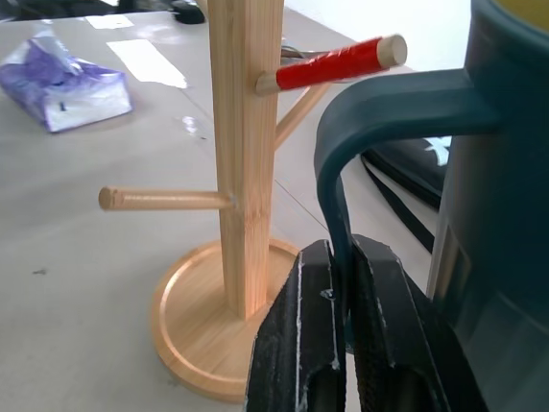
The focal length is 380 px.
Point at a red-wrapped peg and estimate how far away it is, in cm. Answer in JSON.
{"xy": [329, 64], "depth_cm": 13.2}
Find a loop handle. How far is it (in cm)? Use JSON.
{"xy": [383, 123], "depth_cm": 6.4}
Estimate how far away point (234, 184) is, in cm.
18.7
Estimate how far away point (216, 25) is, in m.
0.15
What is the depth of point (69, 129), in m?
0.40
